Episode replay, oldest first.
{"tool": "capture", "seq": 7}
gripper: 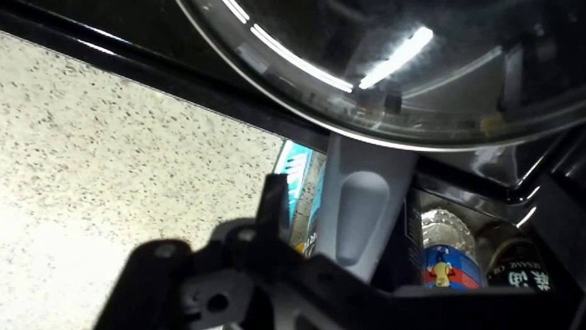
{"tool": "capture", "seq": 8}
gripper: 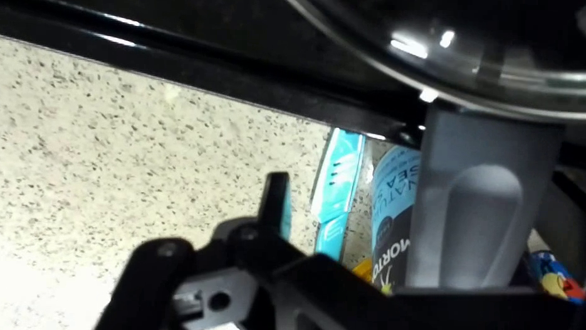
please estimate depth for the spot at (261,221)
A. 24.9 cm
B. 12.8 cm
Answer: B
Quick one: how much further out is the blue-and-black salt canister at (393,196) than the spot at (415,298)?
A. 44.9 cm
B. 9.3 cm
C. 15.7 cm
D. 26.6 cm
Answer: C
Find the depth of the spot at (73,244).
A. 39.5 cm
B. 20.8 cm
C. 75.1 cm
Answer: A
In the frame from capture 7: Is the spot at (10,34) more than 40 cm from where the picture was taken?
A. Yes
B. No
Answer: B
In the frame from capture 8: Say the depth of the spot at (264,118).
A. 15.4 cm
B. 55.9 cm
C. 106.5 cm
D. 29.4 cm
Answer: D
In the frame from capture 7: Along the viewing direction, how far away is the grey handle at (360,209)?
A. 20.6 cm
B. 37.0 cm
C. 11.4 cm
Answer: A
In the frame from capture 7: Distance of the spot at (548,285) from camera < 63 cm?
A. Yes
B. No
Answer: A
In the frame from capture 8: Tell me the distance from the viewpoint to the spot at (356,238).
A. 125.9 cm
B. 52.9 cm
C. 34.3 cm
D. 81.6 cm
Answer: C
